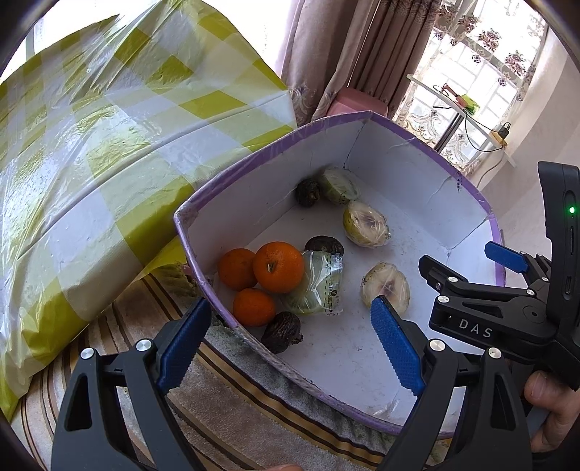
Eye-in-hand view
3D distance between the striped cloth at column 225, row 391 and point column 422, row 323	24.2 cm
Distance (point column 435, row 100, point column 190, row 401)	186.8 cm
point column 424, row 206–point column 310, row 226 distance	19.3 cm
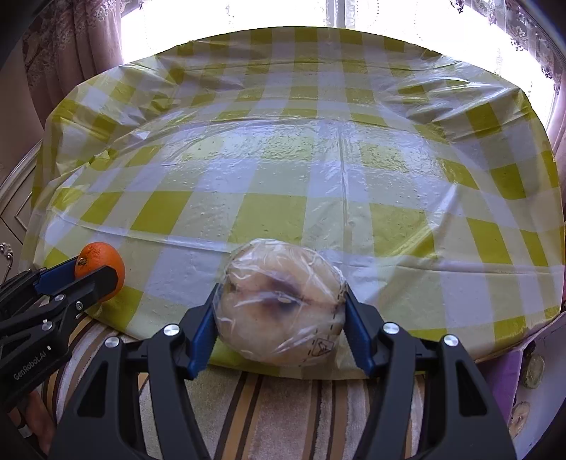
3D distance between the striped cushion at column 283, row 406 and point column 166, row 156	31.1 cm
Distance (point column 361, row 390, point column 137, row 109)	61.2 cm
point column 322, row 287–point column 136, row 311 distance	13.9 cm
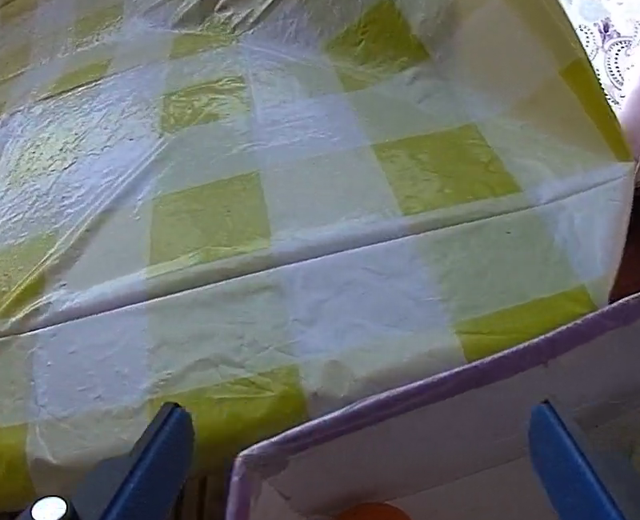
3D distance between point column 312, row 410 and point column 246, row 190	11.6 cm
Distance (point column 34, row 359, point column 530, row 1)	29.2 cm
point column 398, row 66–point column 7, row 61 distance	43.5 cm
